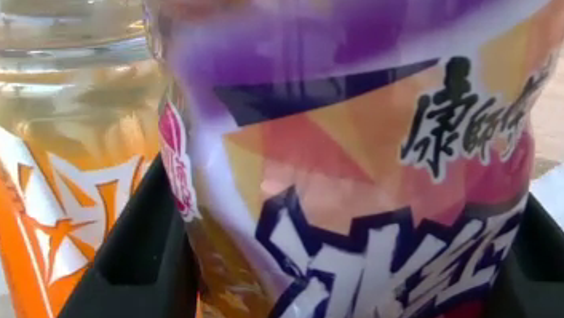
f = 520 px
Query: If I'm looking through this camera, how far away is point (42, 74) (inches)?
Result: Close to 4 in.
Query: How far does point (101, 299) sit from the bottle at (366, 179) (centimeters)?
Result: Close to 4 cm.
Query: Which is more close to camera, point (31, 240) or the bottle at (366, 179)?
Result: The nearer one is the bottle at (366, 179).
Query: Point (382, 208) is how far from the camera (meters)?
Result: Close to 0.07 m.
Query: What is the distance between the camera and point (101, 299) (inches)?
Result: 3 in, roughly.
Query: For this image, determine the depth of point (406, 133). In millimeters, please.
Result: Looks like 61 mm.
